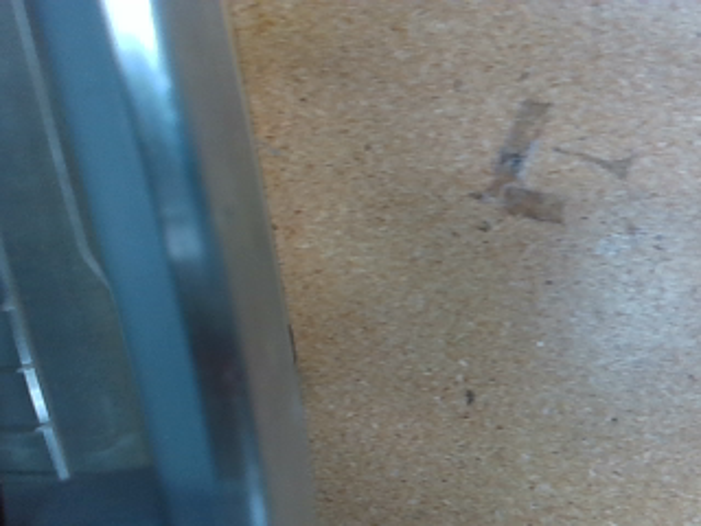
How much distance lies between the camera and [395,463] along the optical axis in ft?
1.032

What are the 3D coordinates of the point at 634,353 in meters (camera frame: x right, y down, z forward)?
(0.108, 0.036, 0.267)

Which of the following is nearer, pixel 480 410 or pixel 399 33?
pixel 399 33

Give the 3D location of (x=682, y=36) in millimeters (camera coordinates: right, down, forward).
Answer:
(111, -78, 233)

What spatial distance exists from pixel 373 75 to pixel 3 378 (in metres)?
0.170

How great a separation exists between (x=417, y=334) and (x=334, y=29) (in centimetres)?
13.2

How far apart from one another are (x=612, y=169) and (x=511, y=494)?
0.488 ft

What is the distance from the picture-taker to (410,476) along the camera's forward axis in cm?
31.4

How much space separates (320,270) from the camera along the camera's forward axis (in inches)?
11.77

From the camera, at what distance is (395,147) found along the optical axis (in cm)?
27.4

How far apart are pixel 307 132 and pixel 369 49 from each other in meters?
0.043

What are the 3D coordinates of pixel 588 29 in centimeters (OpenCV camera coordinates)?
(8.1, -8.3, 24.2)

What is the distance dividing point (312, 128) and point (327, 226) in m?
0.043

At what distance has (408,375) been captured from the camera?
300 mm

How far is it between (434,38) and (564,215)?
0.085m

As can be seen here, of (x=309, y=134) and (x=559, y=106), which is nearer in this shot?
(x=559, y=106)

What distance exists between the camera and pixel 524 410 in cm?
28.8

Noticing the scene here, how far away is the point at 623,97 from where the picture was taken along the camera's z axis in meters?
0.244

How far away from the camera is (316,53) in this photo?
273mm

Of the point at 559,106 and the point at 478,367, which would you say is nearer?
the point at 559,106

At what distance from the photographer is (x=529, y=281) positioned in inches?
10.70
